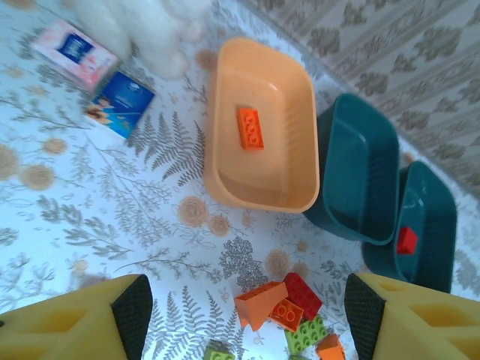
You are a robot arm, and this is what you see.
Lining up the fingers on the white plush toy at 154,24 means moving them 4.0in left and 3.4in up.
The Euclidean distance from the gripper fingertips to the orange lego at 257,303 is 11.5in.
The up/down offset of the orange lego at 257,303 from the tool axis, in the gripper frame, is 8.8in down.
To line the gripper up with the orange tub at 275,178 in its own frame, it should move 1.9in right and 4.9in down.
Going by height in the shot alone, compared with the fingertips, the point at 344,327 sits lower.
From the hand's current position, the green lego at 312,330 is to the right.
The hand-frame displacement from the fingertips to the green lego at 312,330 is 3.8in right, 11.8in down and 8.2in forward.
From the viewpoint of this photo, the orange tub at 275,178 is 17.9in away.
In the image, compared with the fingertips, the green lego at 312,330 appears lower.
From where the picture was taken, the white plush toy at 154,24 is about 12.7in away.
